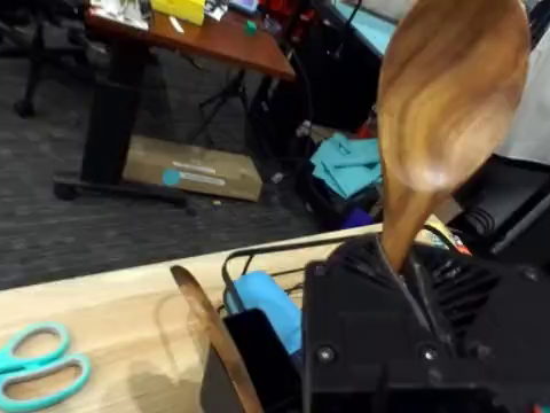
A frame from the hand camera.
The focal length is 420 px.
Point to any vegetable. Not visible
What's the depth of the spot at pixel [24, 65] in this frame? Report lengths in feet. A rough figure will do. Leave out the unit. 8
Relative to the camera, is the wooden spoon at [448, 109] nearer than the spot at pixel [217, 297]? Yes
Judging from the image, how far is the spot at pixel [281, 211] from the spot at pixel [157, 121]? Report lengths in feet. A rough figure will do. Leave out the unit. 3
